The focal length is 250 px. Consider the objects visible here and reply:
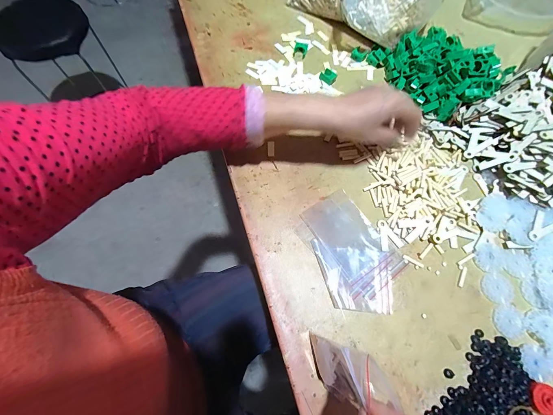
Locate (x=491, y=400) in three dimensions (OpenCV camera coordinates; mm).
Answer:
(236, 211, 278)

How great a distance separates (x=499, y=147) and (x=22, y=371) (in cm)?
59.4

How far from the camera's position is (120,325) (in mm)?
246

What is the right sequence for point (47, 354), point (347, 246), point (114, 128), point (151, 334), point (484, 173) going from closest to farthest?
point (47, 354)
point (114, 128)
point (151, 334)
point (347, 246)
point (484, 173)

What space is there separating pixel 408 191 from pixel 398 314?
0.566 feet

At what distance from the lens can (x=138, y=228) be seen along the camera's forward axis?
1052mm

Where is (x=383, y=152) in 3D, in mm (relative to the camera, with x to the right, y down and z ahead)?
(169, -87, 400)

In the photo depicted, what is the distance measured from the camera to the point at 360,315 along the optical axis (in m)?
0.321

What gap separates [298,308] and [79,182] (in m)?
0.268

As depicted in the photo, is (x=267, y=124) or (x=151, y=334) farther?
(x=267, y=124)

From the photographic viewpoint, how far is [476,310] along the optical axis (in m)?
0.330

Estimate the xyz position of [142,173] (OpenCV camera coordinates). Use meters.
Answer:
(-0.172, -0.043, 0.325)

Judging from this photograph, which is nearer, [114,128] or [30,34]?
[114,128]

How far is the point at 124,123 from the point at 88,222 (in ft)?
3.245

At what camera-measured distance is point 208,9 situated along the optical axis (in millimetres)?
515

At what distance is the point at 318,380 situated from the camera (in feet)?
0.958

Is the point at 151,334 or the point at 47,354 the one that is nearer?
the point at 47,354

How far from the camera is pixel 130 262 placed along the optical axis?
3.256 feet

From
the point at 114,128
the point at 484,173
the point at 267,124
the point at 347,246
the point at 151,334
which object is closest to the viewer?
the point at 114,128

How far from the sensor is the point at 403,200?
1.222 feet

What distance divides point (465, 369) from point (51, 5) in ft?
4.493

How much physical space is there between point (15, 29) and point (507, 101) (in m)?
1.290

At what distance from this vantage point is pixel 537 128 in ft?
1.202
